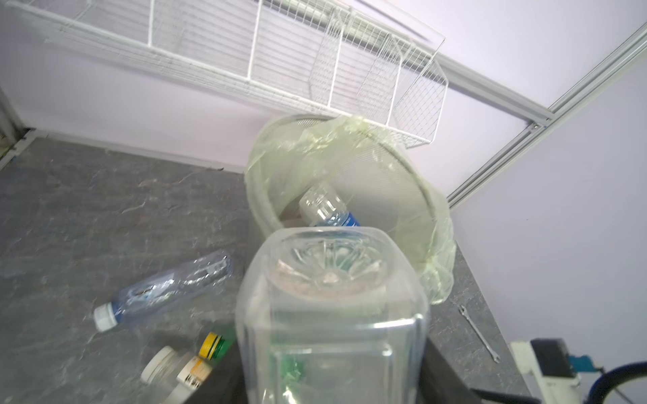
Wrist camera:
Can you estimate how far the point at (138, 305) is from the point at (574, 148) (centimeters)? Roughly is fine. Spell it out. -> ninety-five centimetres
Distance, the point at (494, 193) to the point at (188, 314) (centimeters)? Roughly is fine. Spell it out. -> eighty-six centimetres
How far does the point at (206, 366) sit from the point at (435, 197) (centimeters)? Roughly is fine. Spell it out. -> forty centimetres
